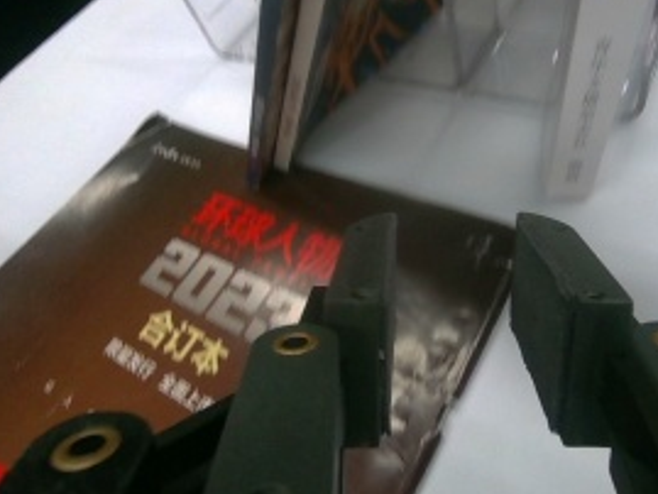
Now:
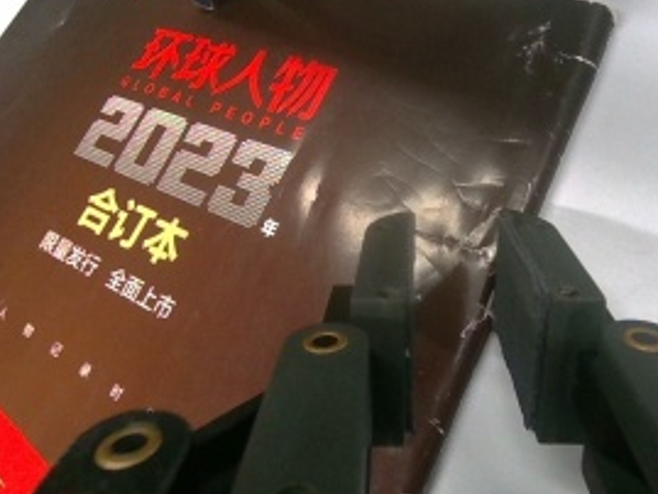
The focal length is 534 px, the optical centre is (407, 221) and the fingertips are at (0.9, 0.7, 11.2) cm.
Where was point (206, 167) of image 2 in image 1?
[246, 304]
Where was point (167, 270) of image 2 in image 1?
[209, 380]
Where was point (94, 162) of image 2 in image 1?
[156, 289]
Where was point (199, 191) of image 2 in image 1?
[239, 322]
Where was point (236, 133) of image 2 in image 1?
[270, 282]
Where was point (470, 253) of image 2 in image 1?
[431, 386]
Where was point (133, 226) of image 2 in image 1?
[184, 343]
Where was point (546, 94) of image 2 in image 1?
[487, 286]
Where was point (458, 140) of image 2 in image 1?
[427, 308]
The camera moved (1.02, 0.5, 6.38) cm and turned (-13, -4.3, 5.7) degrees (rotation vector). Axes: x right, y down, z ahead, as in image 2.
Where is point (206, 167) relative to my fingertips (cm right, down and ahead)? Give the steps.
In image 1: (246, 304)
Lens distortion: small
Without the rotation = (246, 304) rotated by (13, 4.3, -5.7) degrees = (293, 195)
Disparity in x = 293 − 206 = 87 px
Pixels from centre = 293 − 407 = -114 px
Depth = (focal length × move right − pixels from centre × move ahead) / disparity = (534 × 1.02 − (-114) × 6.38) / 87 = (544.68 − (-727.32)) / 87 = 1272 / 87 = 14.6 cm
Right of the camera = (x − centre x) × depth / focal length = (206 − 407) × 14.6 / 534 = -5.5 cm
Down from the camera = (y − centre y) × depth / focal length = (167 − 221) × 14.6 / 534 = -1.5 cm
Offset = (right, down, depth) − fingertips = (-5.5, -1.5, 14.6) − (0.9, 0.7, 11.2) = (-6.4, -2.2, 3.4) cm
Would the fingertips close on that exact spot? no
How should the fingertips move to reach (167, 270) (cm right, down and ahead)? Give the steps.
In image 1: (209, 380)
Lens distortion: small
Without the rotation = (209, 380) rotated by (13, 4.3, -5.7) degrees = (271, 268)
Disparity in x = 271 − 167 = 104 px
Pixels from centre = 271 − 407 = -136 px
Depth = (focal length × move right − pixels from centre × move ahead) / disparity = (534 × 1.02 − (-136) × 6.38) / 104 = (544.68 − (-867.68)) / 104 = 1412.36 / 104 = 13.6 cm
Right of the camera = (x − centre x) × depth / focal length = (167 − 407) × 13.6 / 534 = -6.1 cm
Down from the camera = (y − centre y) × depth / focal length = (270 − 221) × 13.6 / 534 = 1.2 cm
Offset = (right, down, depth) − fingertips = (-6.1, 1.2, 13.6) − (0.9, 0.7, 11.2) = (-7.0, 0.5, 2.4) cm
Would the fingertips close on that exact spot? no
